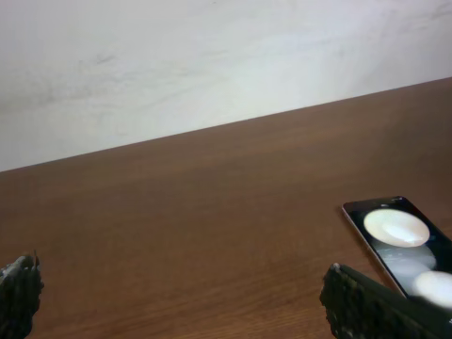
<question>To have my jaws aim straight at the phone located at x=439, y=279, which way in my camera view: up or down?</question>
<answer>It has to go down to point at the phone.</answer>
<question>does the tool need to go right to center on the phone
(Y/N)</question>
<answer>Y</answer>
<question>how far in front of the tool tip is the phone, along the approach</question>
<answer>Approximately 11.9 centimeters.</answer>
